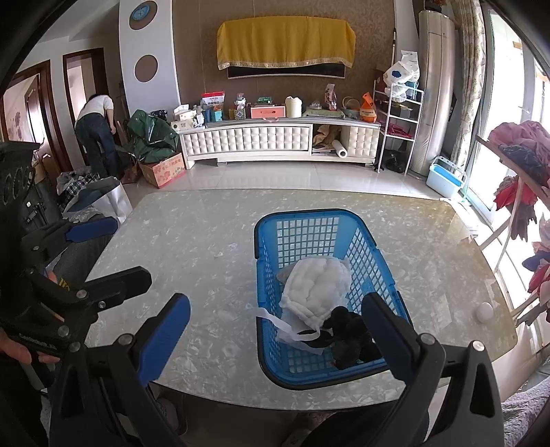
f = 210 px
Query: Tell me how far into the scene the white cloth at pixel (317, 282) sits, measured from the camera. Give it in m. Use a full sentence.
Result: The camera sees the white cloth at pixel (317, 282) at a depth of 0.32 metres.
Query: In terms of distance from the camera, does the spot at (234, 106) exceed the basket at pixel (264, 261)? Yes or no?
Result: Yes
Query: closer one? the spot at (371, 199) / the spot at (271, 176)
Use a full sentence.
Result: Of the spot at (371, 199) and the spot at (271, 176), the camera is closer to the spot at (371, 199).
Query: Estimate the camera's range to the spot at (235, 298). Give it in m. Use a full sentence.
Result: Measured from the camera, the spot at (235, 298) is 0.38 metres away.
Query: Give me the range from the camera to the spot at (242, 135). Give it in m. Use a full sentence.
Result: In this image, the depth of the spot at (242, 135) is roughly 1.55 metres.
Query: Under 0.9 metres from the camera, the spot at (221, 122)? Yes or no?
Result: No
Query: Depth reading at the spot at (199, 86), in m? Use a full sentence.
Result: The distance from the camera to the spot at (199, 86) is 1.51 metres.
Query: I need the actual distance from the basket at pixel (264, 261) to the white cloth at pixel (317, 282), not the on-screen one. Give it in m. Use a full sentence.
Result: A straight line from the basket at pixel (264, 261) to the white cloth at pixel (317, 282) would be 0.09 metres long.
